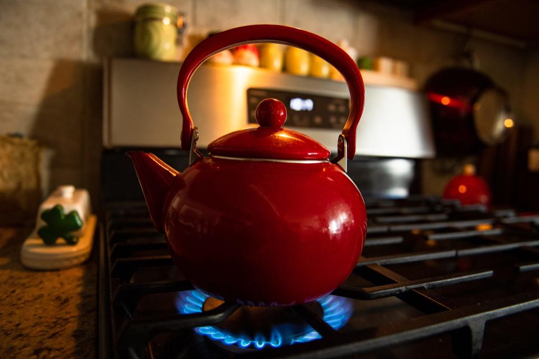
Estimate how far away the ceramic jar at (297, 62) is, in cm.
95.0
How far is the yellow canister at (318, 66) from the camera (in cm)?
97.5
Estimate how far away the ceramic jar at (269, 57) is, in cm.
92.0
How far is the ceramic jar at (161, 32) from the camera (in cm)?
80.3
